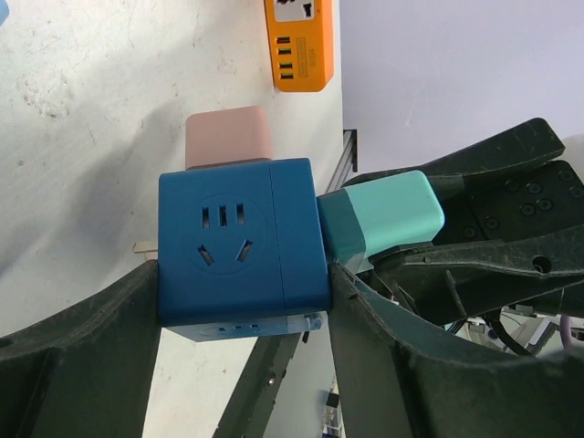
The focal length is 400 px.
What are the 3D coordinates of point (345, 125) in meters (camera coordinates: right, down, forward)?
(0.099, -0.176, 0.759)

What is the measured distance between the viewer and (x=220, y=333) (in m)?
0.146

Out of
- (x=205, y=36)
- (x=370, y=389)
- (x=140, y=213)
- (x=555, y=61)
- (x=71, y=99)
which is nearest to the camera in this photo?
(x=370, y=389)

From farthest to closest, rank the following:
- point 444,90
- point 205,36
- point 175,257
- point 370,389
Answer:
point 444,90
point 205,36
point 175,257
point 370,389

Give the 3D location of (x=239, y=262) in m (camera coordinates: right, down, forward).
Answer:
(-0.018, 0.015, 0.132)

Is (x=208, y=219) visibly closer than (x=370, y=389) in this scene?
No

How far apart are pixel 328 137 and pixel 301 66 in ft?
0.795

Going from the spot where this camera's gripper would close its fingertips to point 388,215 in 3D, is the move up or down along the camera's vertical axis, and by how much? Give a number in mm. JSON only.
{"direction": "up", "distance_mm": 20}

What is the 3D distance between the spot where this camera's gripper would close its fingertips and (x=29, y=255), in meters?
0.088

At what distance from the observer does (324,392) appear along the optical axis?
834mm

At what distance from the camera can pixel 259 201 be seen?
141 mm

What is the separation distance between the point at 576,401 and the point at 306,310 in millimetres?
97

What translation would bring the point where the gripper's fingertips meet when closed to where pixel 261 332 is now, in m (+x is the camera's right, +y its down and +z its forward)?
(0.006, 0.025, 0.002)

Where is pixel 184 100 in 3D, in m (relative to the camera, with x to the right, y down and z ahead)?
(-0.066, -0.073, 0.240)

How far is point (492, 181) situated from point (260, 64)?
0.214 meters

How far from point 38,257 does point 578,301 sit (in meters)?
0.301

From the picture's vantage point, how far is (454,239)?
0.218 m

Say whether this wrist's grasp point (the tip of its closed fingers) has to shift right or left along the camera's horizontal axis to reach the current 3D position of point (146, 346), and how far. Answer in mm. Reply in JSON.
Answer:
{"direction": "left", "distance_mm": 27}

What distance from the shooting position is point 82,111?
0.167m

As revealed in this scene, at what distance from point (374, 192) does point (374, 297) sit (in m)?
0.056

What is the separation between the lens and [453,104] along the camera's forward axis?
67.4 centimetres

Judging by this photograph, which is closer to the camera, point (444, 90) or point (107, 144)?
point (107, 144)

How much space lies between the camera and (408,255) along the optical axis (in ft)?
0.508

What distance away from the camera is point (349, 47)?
665 millimetres

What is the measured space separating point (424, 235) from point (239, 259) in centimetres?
7.1

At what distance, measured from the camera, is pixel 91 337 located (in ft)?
0.265
